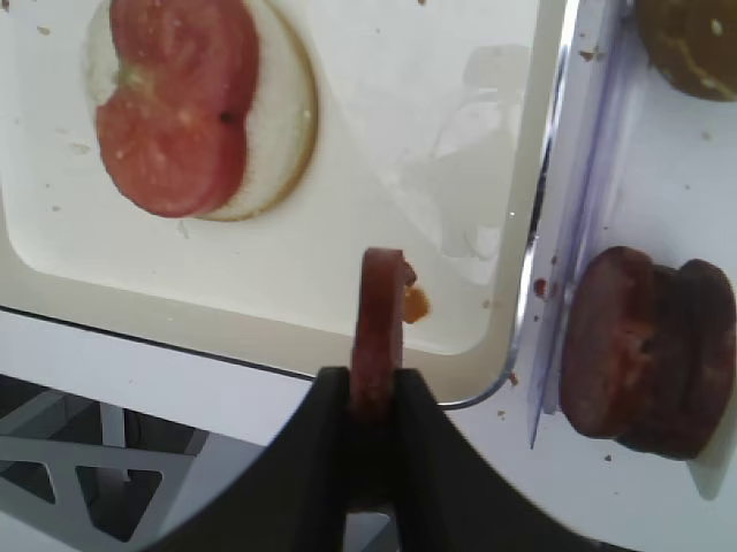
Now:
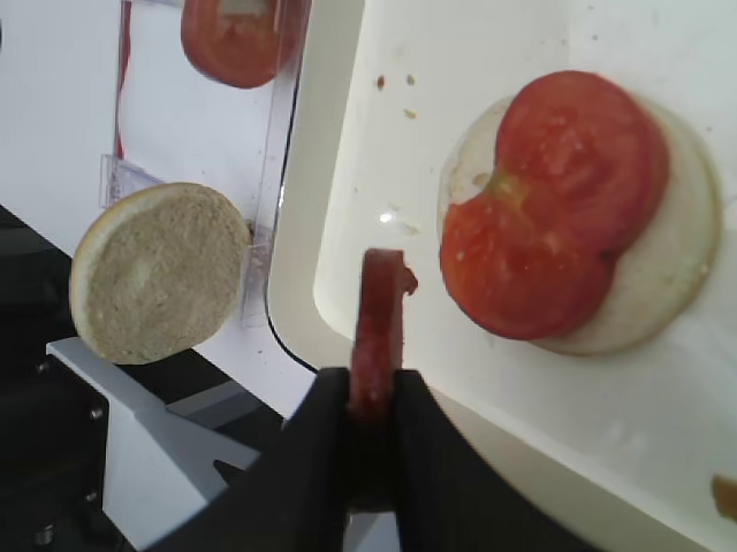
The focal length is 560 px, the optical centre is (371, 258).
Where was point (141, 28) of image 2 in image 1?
out of view
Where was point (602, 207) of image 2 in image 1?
[211, 75]
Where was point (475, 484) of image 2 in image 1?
on the gripper
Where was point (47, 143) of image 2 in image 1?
out of view
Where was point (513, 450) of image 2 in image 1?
[228, 321]
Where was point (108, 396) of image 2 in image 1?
out of view
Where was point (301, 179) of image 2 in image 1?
out of view
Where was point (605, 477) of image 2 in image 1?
[301, 315]
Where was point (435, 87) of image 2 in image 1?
out of view
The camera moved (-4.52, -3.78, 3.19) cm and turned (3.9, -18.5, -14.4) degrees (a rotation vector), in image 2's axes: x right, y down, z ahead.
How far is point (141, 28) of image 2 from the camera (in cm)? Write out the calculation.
Same point in image 1: out of view, so can't triangulate
Depth ≈ 34.5 cm
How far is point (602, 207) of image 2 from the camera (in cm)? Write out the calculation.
Same point in image 1: (211, 75)
Lens distortion: small
Without the rotation = (211, 75) rotated by (-3.9, 18.5, 14.4) degrees = (439, 110)
Shift in x = 439 - 602 = -163 px
Pixels from centre = 439 - 371 = 68 px
Depth = (focal length × move right - pixels from centre × move ahead) / shift = (560 × (-4.52) - 68 × 3.19) / (-163) = (-2531.2 - 216.92) / (-163) = -2748.12 / (-163) = 16.9 cm
